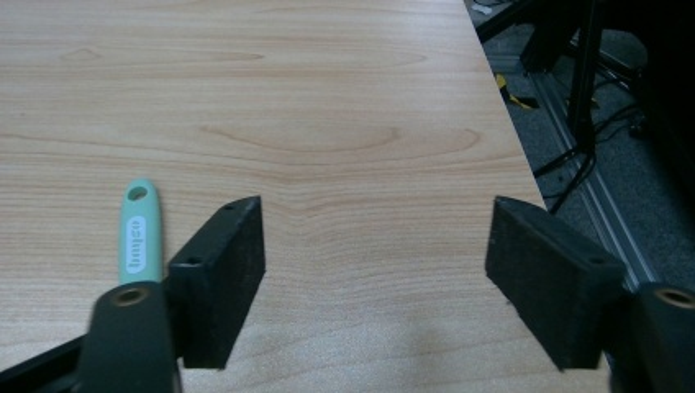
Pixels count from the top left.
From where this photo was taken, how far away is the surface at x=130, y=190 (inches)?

5.9 inches.

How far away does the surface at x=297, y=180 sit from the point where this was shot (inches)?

Approximately 6.4 inches.

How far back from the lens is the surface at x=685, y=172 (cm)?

I'd say 87.0 centimeters.

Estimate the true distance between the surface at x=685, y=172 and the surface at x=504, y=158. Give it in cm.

It comes to 102.8 centimeters.

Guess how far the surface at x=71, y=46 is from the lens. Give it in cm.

It's 20.6 centimeters away.

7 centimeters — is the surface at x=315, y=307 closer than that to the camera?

No

